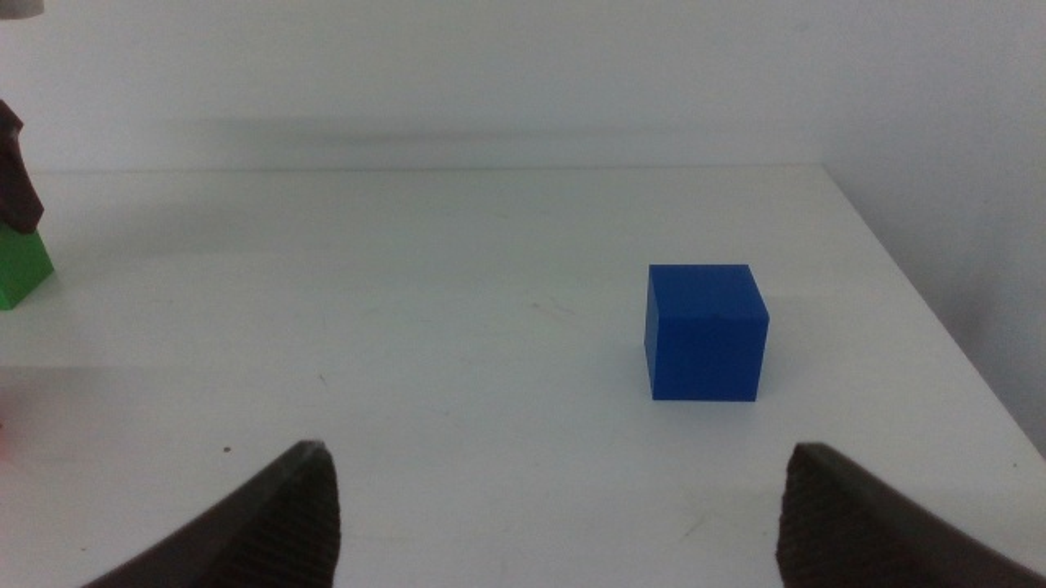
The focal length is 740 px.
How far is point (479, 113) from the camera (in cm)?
61.1
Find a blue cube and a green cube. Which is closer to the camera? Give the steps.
Blue cube: pixel (706, 309), depth ≈ 35.0 cm
Green cube: pixel (26, 267), depth ≈ 47.4 cm
Comparison: 35.0 < 47.4
Closer to the camera: blue cube
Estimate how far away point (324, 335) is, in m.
0.43
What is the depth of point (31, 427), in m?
0.37
